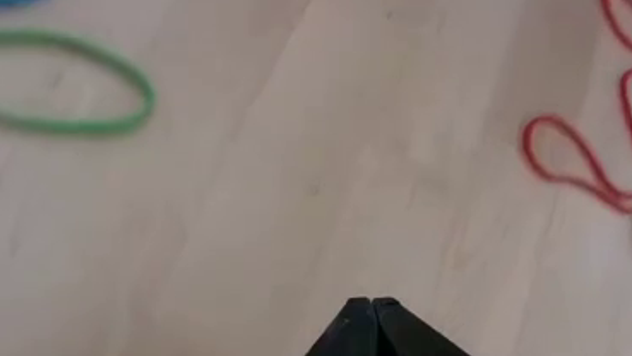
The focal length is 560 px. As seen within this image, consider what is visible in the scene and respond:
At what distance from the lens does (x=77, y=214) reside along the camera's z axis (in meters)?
0.184

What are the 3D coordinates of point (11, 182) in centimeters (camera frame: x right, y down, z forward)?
(-10.0, 0.1, 18.0)

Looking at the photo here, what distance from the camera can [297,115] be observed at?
224mm

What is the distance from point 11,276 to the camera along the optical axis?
0.171 meters

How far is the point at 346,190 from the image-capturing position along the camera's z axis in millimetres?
221

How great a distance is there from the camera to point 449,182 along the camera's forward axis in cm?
23.9

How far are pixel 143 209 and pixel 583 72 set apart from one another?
226 mm

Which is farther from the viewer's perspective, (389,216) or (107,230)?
(389,216)

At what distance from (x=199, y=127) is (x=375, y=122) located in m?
0.074

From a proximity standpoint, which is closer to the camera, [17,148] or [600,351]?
[17,148]

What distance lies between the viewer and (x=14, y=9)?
7.83 inches

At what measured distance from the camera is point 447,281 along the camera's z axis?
8.80 inches

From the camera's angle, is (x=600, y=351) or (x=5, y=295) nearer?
(x=5, y=295)

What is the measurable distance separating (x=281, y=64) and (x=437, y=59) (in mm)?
75

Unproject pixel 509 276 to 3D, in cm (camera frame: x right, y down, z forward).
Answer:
(8.2, 4.2, 23.4)

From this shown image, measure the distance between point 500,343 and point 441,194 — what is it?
0.066 meters

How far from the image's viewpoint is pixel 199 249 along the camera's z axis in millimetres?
194
